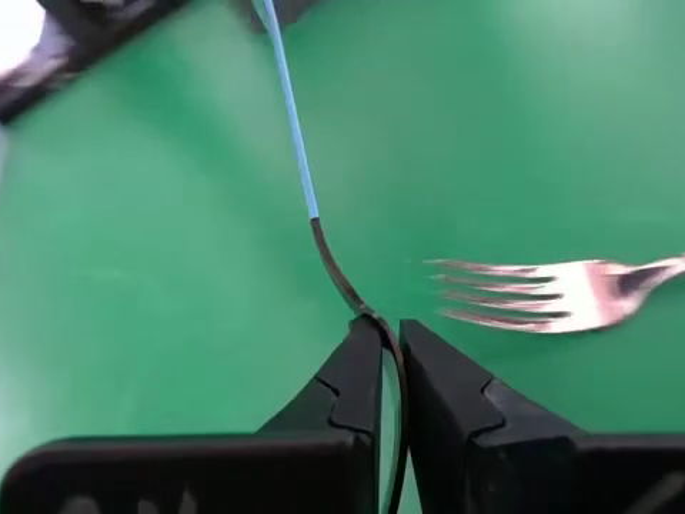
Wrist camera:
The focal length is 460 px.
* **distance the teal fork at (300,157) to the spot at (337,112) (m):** 0.034
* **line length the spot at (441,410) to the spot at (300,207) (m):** 0.171
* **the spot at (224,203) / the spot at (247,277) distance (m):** 0.057
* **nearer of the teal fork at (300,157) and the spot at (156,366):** spot at (156,366)
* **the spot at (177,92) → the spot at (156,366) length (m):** 0.219
